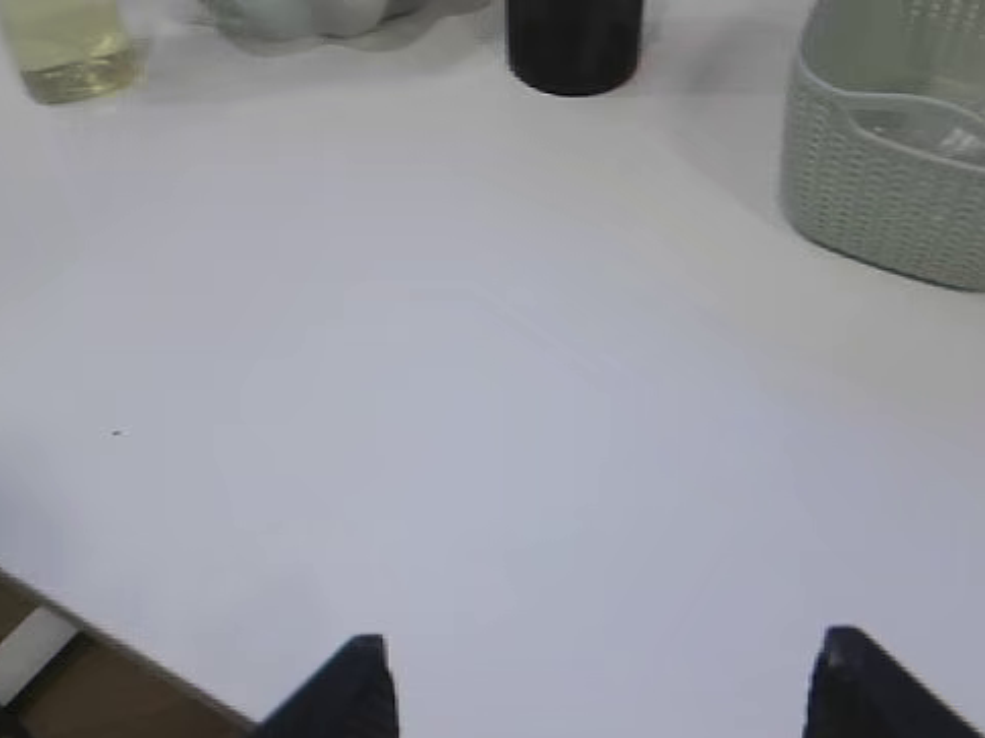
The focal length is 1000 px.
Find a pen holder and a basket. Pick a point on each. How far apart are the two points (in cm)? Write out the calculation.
Pen holder: pixel (574, 49), depth ≈ 55.8 cm
Basket: pixel (969, 194), depth ≈ 43.8 cm
Difference across the image ≈ 20.8 cm
Depth difference = 55.8 − 43.8 = 12.0 cm
Distance = √(difference across the image² + depth difference²) = √(20.8² + 12.0²) = 24.0 cm
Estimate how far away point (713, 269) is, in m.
0.50
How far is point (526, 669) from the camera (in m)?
0.36
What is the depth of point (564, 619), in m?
0.37
